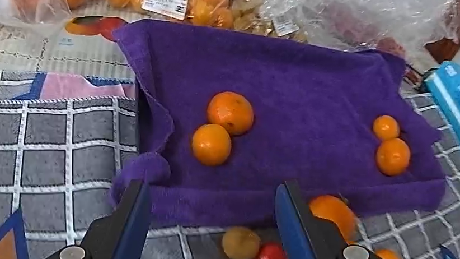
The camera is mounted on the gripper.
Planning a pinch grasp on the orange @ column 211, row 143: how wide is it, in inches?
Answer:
1.3 in
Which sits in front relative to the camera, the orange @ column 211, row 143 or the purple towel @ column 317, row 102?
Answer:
The orange
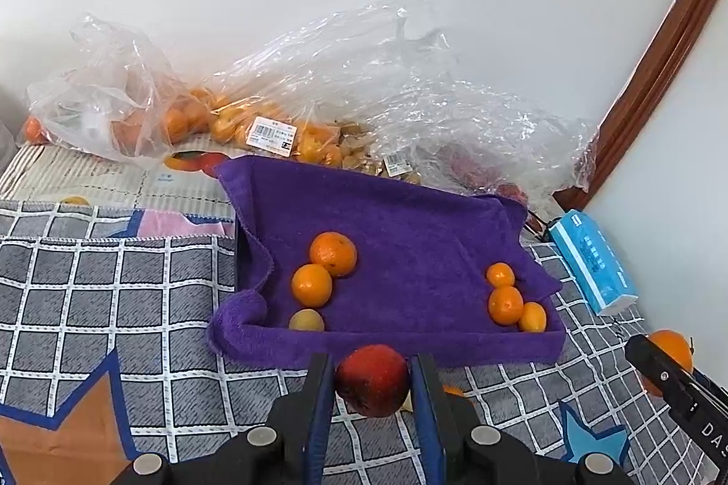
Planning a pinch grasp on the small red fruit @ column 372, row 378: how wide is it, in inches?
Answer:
0.9 in
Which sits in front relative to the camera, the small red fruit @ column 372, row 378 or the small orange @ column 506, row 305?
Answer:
The small red fruit
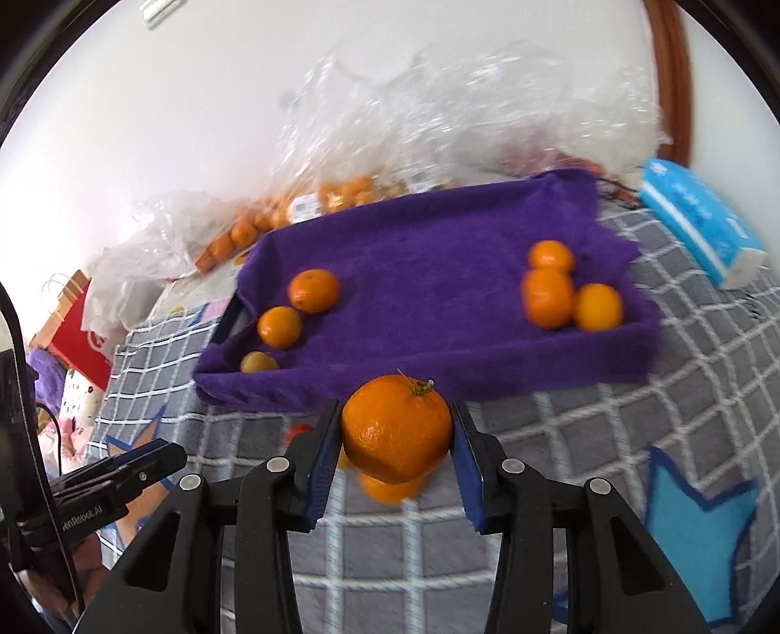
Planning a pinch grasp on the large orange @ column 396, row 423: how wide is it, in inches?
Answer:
1.5 in
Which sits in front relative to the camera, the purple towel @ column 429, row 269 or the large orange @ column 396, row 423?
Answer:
The large orange
